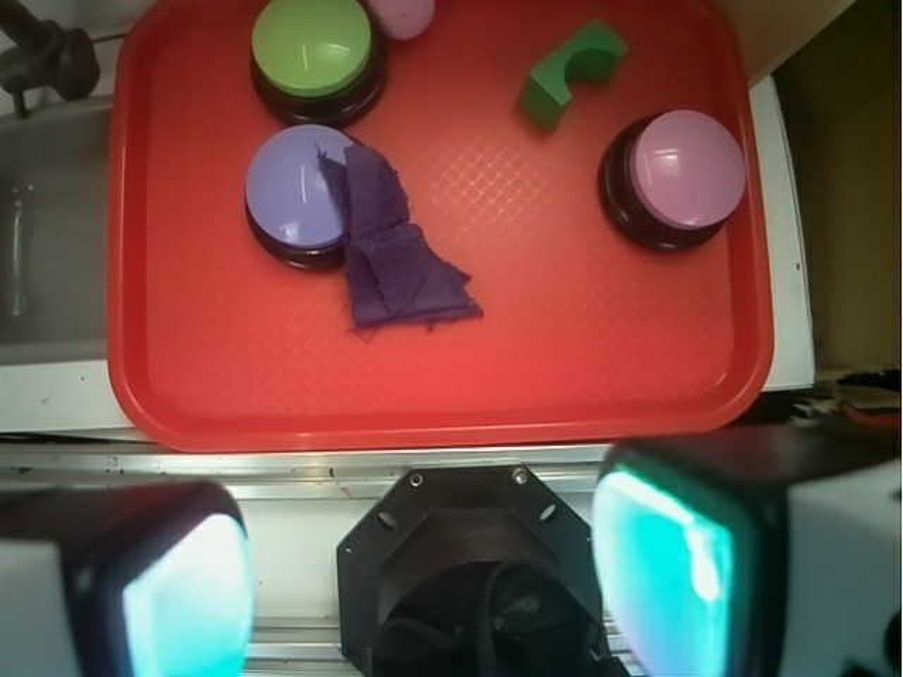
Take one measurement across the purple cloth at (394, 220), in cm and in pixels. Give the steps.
Real span ≈ 10.1 cm
Edges: (378, 152), (419, 323)
Span in pixels = √((419 − 378)² + (323 − 152)²) = 176 px
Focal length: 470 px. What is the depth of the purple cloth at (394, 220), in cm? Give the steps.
Distance from the camera = focal length × real span / span in pixels = 470 × 10.1 / 176 = 27.0 cm
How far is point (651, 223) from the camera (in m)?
0.275
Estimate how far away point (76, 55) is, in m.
0.276
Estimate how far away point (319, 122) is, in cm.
29.1
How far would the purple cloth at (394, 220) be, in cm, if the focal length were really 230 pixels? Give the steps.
Distance from the camera = focal length × real span / span in pixels = 230 × 10.1 / 176 = 13.2 cm
